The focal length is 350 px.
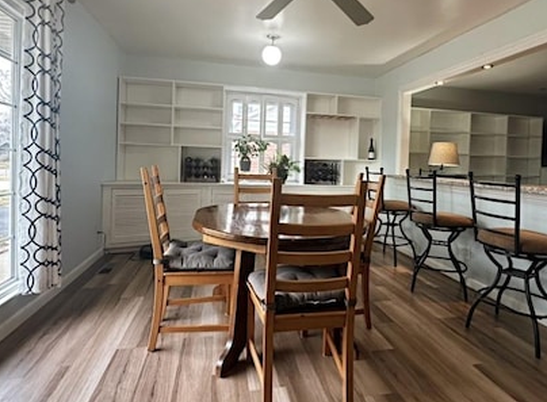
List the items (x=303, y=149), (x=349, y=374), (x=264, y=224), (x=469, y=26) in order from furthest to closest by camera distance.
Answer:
1. (x=303, y=149)
2. (x=469, y=26)
3. (x=264, y=224)
4. (x=349, y=374)

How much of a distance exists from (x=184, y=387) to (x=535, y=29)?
3320 millimetres

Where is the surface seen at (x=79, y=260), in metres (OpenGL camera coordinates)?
(-1.76, -0.52, -3.42)

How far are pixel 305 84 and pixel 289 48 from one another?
1080mm

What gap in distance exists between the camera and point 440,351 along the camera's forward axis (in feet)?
6.97

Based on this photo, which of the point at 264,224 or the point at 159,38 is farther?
the point at 159,38

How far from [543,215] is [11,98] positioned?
12.3 feet

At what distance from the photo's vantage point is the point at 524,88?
198 inches

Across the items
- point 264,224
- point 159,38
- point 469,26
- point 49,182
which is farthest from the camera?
point 159,38

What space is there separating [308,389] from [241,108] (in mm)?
3891

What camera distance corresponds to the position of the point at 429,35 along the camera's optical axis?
10.9 ft

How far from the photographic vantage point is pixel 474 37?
3.08m

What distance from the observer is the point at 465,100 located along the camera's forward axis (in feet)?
17.4

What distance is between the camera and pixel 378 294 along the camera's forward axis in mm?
2999

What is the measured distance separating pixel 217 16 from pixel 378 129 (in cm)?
300

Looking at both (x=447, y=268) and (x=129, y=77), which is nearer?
(x=447, y=268)

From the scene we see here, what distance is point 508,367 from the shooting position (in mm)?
1952

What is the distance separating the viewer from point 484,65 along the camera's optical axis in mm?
3019

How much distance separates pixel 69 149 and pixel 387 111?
12.8ft

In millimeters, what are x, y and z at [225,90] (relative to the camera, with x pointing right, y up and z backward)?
(-632, 1523, -4700)

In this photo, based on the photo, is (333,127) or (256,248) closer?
(256,248)

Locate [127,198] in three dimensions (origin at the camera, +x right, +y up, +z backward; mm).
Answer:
(-1641, 57, -4172)

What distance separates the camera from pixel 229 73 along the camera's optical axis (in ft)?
15.5
